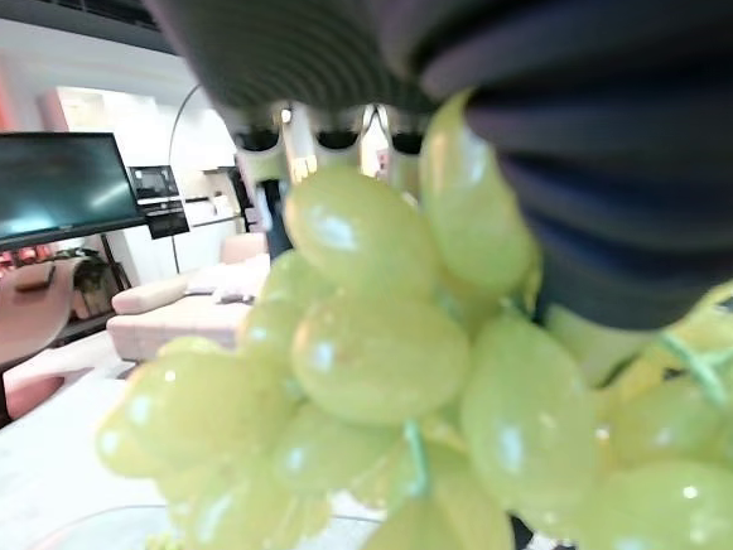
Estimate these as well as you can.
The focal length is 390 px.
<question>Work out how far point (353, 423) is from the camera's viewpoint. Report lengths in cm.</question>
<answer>8.0</answer>
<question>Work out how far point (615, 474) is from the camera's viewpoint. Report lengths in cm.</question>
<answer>7.5</answer>
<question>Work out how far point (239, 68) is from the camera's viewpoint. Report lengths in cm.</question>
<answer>7.8</answer>
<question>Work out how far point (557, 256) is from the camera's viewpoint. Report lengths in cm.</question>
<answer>5.9</answer>
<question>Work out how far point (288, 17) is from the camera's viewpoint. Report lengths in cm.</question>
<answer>6.5</answer>
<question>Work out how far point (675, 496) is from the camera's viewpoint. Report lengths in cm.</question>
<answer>6.6</answer>
